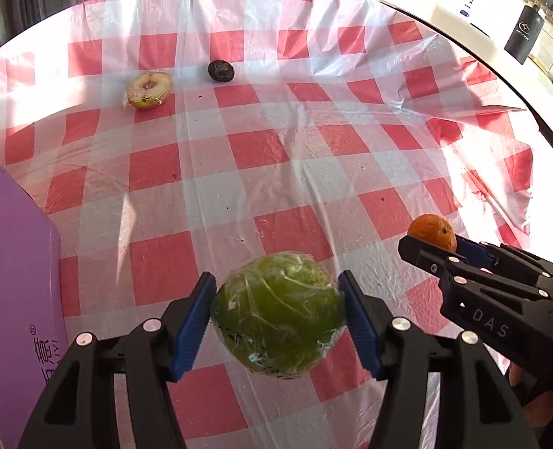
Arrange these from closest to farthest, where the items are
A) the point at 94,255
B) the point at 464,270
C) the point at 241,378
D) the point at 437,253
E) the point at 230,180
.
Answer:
the point at 464,270 → the point at 437,253 → the point at 241,378 → the point at 94,255 → the point at 230,180

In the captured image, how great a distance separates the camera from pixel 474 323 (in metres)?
0.078

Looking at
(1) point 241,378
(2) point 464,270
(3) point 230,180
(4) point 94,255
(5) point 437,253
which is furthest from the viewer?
(3) point 230,180

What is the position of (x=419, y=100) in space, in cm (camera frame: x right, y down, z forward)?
(24.3, -20.8, 33.3)

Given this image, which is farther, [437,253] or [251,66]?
[251,66]

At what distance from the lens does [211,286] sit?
0.109 metres

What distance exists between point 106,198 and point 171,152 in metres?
0.086

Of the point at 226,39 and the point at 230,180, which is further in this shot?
the point at 226,39

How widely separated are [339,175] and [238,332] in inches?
8.40

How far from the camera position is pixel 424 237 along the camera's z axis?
0.489 ft

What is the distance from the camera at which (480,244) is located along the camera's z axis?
0.140 meters

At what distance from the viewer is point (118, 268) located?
0.577ft

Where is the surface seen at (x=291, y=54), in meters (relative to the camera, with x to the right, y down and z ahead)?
(0.024, -0.285, 0.345)

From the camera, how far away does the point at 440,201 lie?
27.4cm

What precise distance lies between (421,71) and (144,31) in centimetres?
43.6

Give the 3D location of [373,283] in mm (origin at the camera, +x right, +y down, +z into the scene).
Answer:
(86, 53, 205)

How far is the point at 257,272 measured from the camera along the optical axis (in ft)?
0.319

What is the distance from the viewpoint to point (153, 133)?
0.827 ft

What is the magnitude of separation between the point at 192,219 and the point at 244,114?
0.158 m

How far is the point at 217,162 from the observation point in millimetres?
244

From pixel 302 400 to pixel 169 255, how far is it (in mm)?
155

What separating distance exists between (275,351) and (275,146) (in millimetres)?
227
